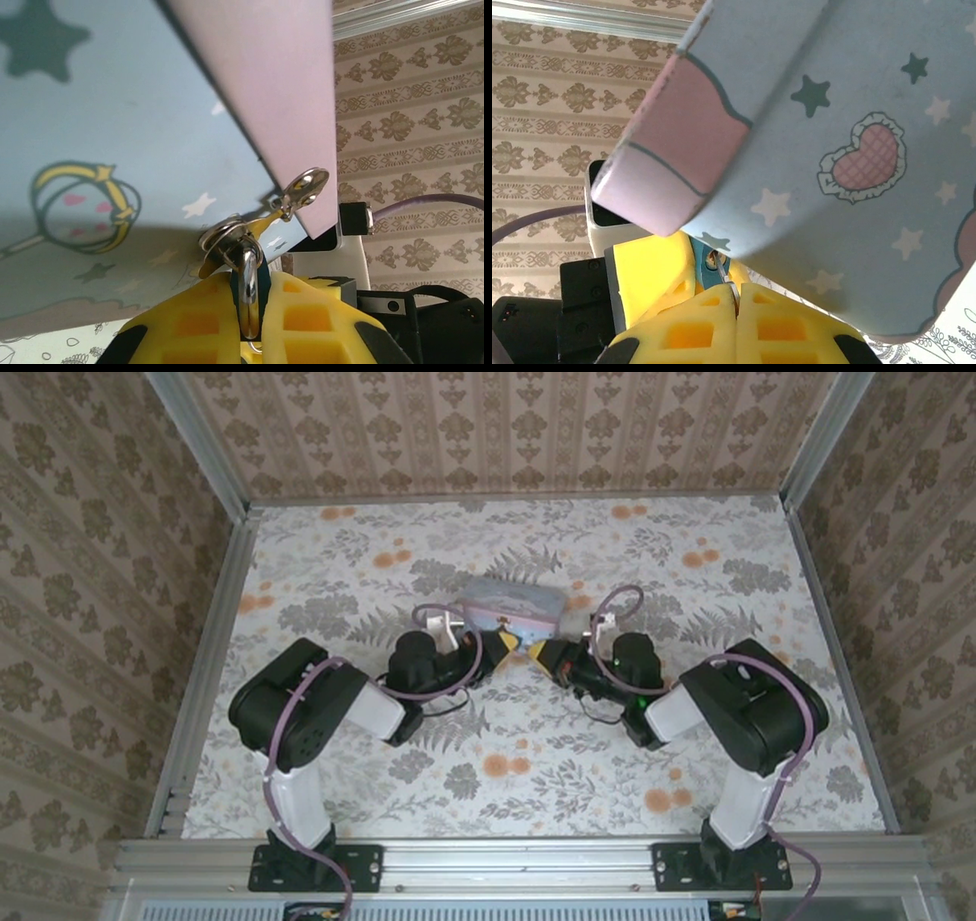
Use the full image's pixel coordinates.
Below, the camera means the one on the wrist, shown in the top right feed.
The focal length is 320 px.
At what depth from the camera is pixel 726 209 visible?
6.7cm

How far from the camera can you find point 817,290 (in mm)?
76

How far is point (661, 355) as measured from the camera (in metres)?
0.058

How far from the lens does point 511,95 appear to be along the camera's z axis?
0.662 metres

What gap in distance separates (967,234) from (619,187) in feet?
0.253

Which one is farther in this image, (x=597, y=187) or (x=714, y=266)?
(x=714, y=266)

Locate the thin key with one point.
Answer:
[729, 283]

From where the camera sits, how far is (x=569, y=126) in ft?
2.252

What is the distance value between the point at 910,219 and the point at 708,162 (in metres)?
0.046

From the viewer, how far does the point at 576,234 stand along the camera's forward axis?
0.673 m

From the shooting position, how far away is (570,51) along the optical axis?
27.45 inches

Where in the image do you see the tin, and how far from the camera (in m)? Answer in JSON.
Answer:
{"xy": [850, 148], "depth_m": 0.065}

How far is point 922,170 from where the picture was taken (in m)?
0.068

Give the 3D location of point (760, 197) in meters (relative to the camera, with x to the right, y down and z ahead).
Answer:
(0.006, 0.003, 0.067)

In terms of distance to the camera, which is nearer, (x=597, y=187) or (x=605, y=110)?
(x=597, y=187)

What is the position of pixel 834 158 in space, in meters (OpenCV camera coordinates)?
(0.021, -0.005, 0.065)

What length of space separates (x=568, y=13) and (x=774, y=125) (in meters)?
0.805

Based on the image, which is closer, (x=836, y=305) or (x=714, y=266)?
(x=836, y=305)

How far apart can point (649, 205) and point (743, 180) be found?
0.066 feet
